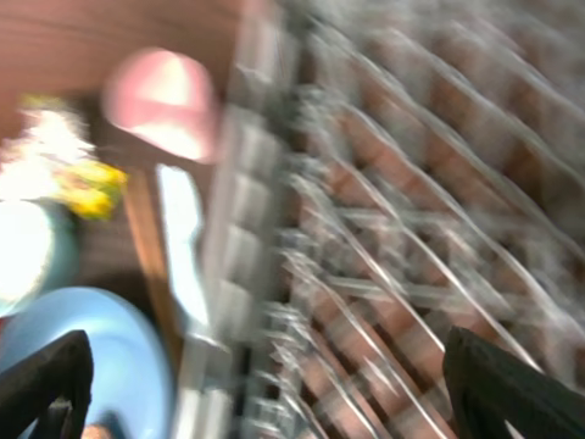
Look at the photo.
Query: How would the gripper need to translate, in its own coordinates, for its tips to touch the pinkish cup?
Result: Move 3.8 inches to the left, 0.9 inches up and 11.0 inches forward.
